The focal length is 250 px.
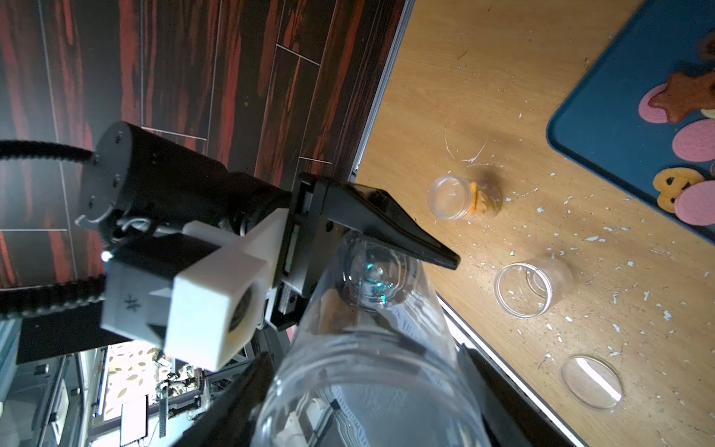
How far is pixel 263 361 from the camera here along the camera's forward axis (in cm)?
9.3

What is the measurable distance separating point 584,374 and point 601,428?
6.3 cm

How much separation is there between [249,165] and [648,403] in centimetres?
80.9

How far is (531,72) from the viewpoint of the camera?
15.95 inches

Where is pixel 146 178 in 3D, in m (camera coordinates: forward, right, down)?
(0.140, -0.121, -0.022)

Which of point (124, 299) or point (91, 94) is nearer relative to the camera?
point (124, 299)

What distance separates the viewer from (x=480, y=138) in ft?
1.53

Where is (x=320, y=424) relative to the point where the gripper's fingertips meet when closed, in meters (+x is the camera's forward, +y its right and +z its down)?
(-0.027, -0.012, 0.001)

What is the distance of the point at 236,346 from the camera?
94 mm

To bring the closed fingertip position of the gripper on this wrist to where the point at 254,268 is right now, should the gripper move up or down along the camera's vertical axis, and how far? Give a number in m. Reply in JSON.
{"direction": "up", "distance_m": 0.033}

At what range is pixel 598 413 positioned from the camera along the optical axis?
0.34m

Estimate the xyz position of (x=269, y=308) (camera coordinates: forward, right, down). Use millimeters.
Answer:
(165, -61, 54)

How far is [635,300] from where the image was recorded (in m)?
0.32

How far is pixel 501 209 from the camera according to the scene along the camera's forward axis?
0.44m

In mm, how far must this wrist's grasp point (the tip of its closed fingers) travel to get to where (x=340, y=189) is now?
84

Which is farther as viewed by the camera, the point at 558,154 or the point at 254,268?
the point at 558,154

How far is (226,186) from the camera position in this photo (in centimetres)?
18.1

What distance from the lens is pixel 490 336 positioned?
45.0 cm

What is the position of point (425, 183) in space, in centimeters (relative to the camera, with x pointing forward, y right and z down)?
(56.2, 14.3, -8.1)

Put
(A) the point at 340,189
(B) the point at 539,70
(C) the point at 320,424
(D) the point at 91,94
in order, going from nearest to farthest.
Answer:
(C) the point at 320,424
(A) the point at 340,189
(B) the point at 539,70
(D) the point at 91,94

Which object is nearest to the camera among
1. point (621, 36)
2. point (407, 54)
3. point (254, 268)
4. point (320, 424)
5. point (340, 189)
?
point (320, 424)

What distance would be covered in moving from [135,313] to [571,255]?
47.3cm

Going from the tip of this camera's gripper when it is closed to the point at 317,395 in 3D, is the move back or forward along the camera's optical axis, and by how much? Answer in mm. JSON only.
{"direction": "back", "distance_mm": 28}

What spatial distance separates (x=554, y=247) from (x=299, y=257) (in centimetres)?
40.1

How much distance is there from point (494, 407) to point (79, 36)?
0.69 metres

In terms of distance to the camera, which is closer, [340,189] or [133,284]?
[133,284]

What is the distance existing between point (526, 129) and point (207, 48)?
61.2 centimetres
